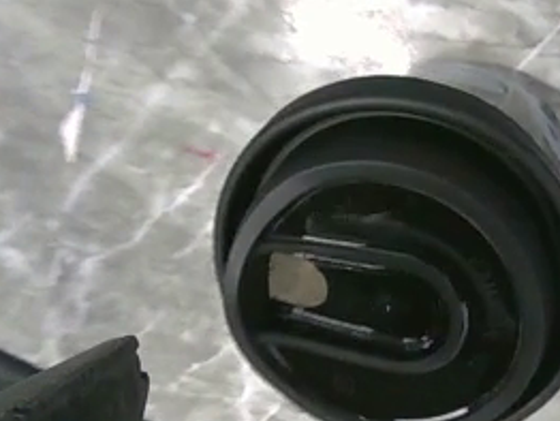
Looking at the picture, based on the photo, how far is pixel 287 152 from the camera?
0.18 m

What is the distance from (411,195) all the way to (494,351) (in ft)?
0.12

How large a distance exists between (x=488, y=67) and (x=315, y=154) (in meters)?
0.11

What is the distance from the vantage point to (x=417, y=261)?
169 mm

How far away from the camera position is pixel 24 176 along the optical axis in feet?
1.12

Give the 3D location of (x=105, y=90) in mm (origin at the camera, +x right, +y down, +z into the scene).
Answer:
(-60, -42, 312)

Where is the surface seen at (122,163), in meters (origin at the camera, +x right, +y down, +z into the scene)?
(-0.056, -0.017, 0.321)

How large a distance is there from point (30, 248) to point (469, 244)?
0.763ft

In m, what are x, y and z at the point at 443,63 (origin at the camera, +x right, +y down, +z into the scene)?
(0.051, -0.046, 0.261)

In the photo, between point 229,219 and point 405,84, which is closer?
point 405,84

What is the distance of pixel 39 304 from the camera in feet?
1.20

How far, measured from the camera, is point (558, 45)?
0.804ft

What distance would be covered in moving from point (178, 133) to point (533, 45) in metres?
0.13

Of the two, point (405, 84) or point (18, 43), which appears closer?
point (405, 84)

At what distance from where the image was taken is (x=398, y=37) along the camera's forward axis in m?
0.26

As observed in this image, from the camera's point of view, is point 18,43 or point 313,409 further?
point 18,43

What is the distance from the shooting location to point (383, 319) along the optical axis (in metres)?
0.18

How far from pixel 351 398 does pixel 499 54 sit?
12.1cm

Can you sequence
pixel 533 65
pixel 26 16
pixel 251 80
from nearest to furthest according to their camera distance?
pixel 533 65 → pixel 251 80 → pixel 26 16

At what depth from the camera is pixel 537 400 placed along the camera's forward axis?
18.0 centimetres

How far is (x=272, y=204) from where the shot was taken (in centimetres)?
17.3

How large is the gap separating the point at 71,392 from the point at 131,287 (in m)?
0.22

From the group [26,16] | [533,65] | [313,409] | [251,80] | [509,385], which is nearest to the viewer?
[509,385]
